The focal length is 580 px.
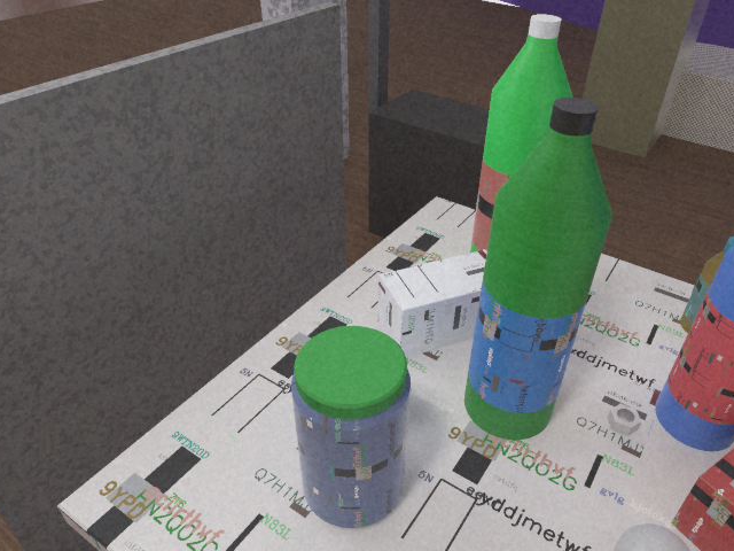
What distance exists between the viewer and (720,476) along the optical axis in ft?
1.414

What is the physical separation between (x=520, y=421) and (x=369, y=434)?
0.624 feet

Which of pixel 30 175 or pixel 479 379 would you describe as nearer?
pixel 479 379

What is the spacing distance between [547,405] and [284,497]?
24.8 cm

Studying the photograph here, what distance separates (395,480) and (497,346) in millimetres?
138

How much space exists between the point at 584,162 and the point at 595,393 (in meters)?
0.292

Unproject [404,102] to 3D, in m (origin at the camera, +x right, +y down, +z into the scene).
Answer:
(0.121, -0.550, 1.836)

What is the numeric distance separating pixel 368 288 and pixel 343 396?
0.340 metres

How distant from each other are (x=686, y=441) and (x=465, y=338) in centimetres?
24.0

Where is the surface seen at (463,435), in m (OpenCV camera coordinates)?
(0.093, 0.153, 0.547)

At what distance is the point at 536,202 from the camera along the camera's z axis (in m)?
0.404

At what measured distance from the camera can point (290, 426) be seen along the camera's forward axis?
55.8 centimetres

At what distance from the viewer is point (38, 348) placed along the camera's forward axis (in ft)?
2.136

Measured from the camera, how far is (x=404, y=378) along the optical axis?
1.329ft

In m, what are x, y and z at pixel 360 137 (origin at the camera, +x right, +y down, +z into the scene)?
(-0.026, -0.640, 2.680)

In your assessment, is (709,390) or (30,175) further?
(30,175)

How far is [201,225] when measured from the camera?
783 millimetres

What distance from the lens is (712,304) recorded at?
18.45 inches

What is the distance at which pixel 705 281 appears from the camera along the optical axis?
0.618 meters

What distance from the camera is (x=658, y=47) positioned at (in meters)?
2.282
